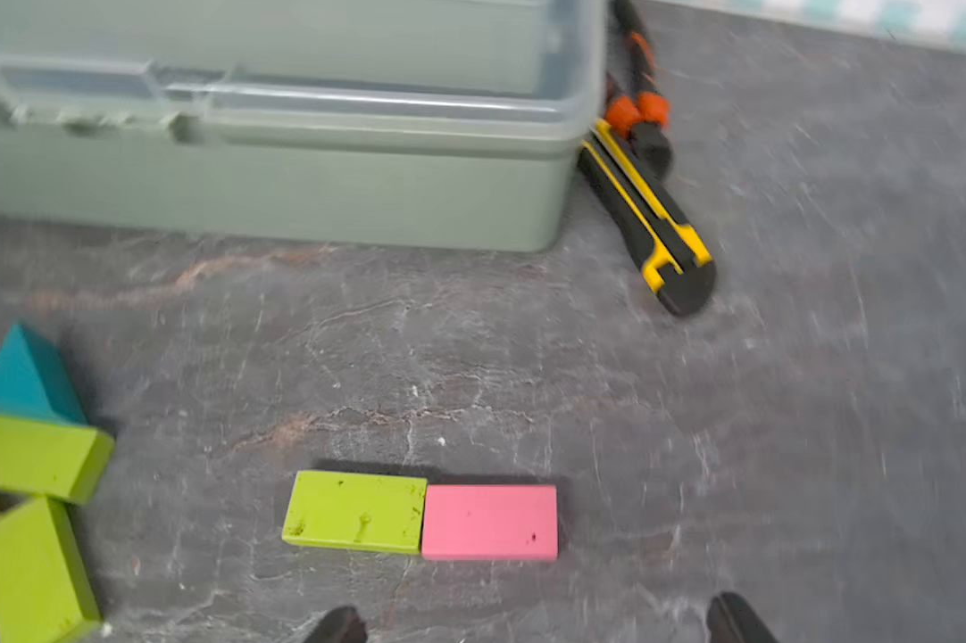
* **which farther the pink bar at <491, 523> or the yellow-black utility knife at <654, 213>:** yellow-black utility knife
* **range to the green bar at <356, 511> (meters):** 0.273
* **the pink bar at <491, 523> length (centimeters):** 6.1
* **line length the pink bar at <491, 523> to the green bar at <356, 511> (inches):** 2.4
